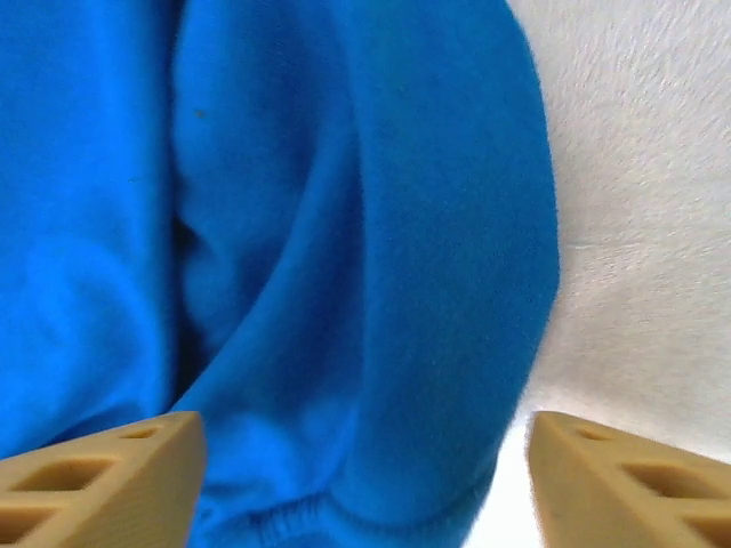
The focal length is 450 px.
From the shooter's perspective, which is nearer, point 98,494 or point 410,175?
point 98,494

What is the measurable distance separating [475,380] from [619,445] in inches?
1.39

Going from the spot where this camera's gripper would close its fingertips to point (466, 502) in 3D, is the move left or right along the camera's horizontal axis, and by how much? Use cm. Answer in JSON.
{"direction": "right", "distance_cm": 2.6}

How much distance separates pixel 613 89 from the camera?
0.301 ft

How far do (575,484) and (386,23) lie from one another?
95 mm

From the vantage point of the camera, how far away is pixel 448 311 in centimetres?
10.3

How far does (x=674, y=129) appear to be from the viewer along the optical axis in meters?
0.089

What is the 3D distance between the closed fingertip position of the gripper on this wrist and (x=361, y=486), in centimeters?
3.2

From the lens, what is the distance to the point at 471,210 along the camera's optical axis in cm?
10.0

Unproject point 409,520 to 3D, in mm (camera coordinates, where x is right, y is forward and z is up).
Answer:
(12, 115, -64)

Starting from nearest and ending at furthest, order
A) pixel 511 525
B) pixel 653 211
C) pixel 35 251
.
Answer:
pixel 653 211 → pixel 511 525 → pixel 35 251

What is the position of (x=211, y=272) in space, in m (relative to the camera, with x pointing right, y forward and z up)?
(-0.044, 0.130, 0.000)

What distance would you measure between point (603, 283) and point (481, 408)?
0.040 metres

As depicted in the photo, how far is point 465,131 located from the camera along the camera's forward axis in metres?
0.097

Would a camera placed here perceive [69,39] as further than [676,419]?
Yes

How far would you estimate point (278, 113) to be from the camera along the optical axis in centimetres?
11.3

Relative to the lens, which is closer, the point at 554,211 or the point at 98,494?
the point at 98,494

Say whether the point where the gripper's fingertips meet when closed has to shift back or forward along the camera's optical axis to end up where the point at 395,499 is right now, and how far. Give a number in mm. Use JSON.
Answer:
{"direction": "forward", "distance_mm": 20}

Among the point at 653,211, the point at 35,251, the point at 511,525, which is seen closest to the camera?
the point at 653,211

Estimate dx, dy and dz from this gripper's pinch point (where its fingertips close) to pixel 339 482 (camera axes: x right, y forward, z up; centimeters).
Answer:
(-0.7, 3.0, -2.4)

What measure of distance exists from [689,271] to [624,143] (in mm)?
30

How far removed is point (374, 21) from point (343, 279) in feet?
0.195

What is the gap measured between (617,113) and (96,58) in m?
0.135

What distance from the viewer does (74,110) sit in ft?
0.447

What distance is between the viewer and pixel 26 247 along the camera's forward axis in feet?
0.496

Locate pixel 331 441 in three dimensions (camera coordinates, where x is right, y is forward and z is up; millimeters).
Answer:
(-9, 126, -48)

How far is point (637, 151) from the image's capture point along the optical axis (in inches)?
3.61
